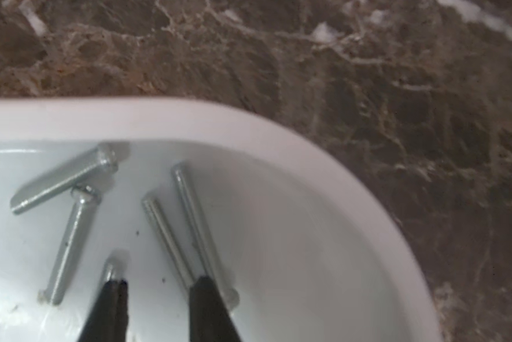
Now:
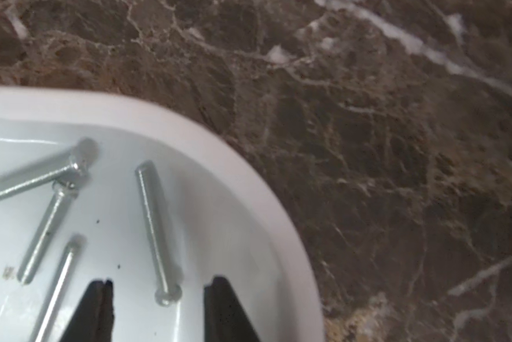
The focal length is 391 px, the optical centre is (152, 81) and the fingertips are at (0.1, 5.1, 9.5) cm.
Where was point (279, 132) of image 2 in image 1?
[329, 118]
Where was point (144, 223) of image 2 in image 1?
[188, 230]
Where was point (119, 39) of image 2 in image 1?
[148, 28]
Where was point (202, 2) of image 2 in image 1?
out of view
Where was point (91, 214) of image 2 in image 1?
[129, 225]
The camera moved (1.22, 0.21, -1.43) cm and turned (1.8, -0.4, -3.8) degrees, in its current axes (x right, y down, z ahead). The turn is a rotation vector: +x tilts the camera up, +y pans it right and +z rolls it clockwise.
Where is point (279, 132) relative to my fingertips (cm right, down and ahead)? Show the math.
Same point in image 1: (329, 118)
Lens distortion: small
Corrected for the turn = (329, 118) rotated by (-1.8, 0.4, 3.8) degrees = (330, 142)
Disparity in x = 330 - 279 = 51 px
Pixels from centre = 330 - 152 = 178 px
Depth = (focal length · move right - pixels from centre · move ahead) / disparity = (391 · 1.22 - 178 · (-1.43)) / 51 = (477.02 - (-254.54)) / 51 = 731.56 / 51 = 14.3 cm
Right of the camera ≈ 4.7 cm
Down from the camera ≈ 1.7 cm
Offset = (right, down, depth) - fingertips = (4.7, 1.7, 14.3) - (0.1, 5.1, 9.5) = (4.6, -3.4, 4.8) cm
Between the fingers? no
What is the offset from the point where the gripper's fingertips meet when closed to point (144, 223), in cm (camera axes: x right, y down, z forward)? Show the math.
Same point in image 1: (188, 230)
Lens distortion: small
Corrected for the turn = (188, 230) rotated by (-1.8, 0.4, 3.8) degrees = (181, 247)
Disparity in x = 181 - 144 = 37 px
Pixels from centre = 181 - 152 = 29 px
Depth = (focal length · move right - pixels from centre · move ahead) / disparity = (391 · 1.22 - 29 · (-1.43)) / 37 = (477.02 - (-41.47)) / 37 = 518.49 / 37 = 14.0 cm
Right of the camera ≈ -0.3 cm
Down from the camera ≈ 4.7 cm
Offset = (right, down, depth) - fingertips = (-0.3, 4.7, 14.0) - (0.1, 5.1, 9.5) = (-0.4, -0.4, 4.5) cm
Between the fingers? no
